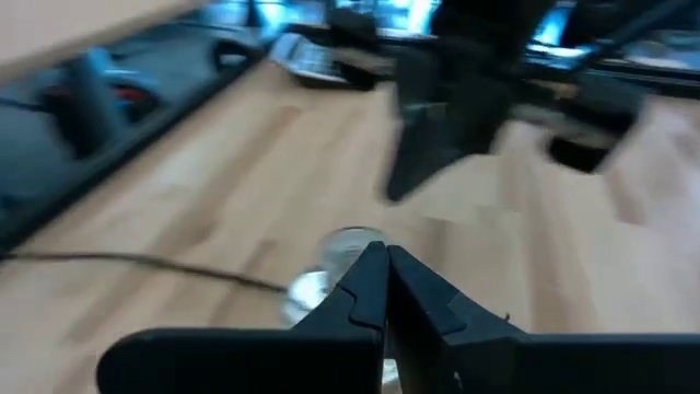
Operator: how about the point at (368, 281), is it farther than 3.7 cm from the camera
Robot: yes
